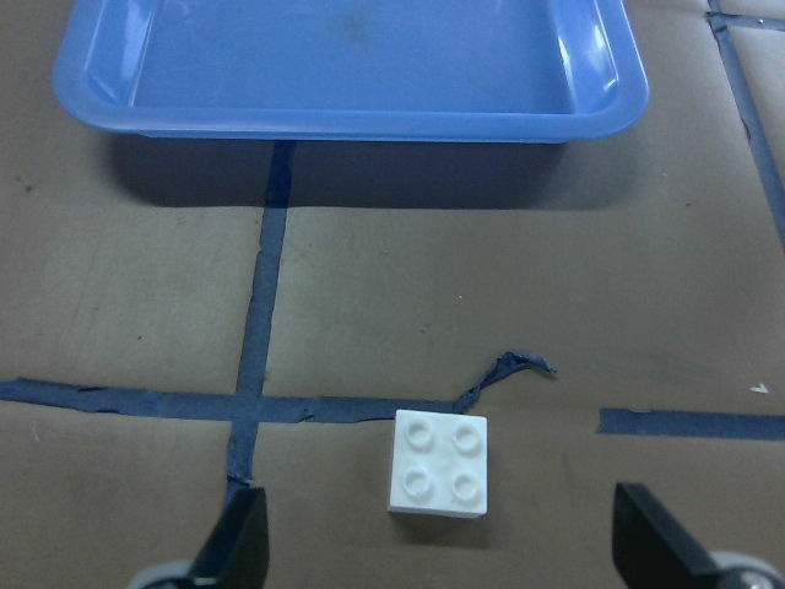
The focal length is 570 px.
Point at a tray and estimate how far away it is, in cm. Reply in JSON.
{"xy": [366, 70], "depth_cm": 29.5}
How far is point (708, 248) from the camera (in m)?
0.259
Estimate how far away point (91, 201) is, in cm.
25.1
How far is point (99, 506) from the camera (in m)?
0.196
